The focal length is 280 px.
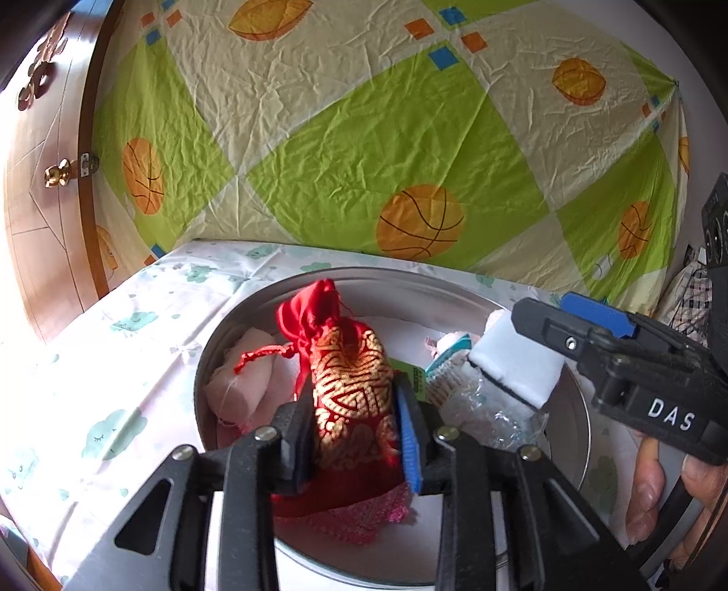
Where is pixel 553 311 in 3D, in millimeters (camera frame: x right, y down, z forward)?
(90, 0, 104)

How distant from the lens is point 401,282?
28.7 centimetres

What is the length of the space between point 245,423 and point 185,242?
49.2cm

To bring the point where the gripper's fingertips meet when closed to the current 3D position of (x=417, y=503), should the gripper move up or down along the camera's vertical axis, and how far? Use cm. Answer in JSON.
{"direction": "down", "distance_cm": 8.2}

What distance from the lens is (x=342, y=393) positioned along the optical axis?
96 mm

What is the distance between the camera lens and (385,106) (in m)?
0.333

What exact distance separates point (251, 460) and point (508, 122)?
51.1 centimetres

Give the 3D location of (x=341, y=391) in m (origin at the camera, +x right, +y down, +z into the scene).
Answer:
(-0.005, 0.029, 0.097)

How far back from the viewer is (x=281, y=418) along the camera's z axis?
0.087 metres

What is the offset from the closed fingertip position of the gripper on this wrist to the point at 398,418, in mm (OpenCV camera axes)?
(16, 5, -34)

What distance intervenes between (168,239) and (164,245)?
0.031m

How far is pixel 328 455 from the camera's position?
0.279 feet

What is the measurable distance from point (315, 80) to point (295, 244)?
0.961ft

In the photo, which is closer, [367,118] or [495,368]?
[495,368]

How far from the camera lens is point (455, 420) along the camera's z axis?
5.48 inches

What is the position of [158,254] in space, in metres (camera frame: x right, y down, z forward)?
(-0.468, -0.133, 0.528)

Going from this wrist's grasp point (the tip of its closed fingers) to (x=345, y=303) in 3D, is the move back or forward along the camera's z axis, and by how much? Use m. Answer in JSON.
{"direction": "forward", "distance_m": 0.159}

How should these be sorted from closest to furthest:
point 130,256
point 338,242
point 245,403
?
point 245,403 < point 338,242 < point 130,256

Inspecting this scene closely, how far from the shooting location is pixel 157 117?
324 millimetres

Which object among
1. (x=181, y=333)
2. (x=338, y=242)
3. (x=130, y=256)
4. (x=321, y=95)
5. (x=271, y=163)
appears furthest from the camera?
(x=130, y=256)

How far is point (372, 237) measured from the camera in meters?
0.462

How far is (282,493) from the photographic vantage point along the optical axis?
6.6cm

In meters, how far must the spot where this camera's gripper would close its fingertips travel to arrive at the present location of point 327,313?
0.037

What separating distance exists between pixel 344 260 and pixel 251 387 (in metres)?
0.343

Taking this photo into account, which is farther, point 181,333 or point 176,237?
point 176,237

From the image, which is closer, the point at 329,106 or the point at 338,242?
the point at 329,106

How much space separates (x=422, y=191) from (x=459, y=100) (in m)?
0.170
